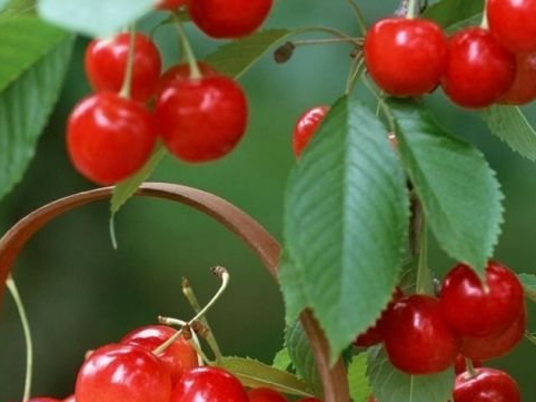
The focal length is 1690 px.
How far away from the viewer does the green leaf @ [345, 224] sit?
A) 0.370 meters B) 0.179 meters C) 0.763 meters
A
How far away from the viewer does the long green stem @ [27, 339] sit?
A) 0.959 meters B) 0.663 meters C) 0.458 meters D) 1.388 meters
C
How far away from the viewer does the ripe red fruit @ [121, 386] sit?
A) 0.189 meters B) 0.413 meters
B
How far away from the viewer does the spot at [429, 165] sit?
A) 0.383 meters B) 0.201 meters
A
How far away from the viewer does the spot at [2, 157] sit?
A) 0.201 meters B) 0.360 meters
B
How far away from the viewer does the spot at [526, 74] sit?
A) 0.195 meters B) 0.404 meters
B
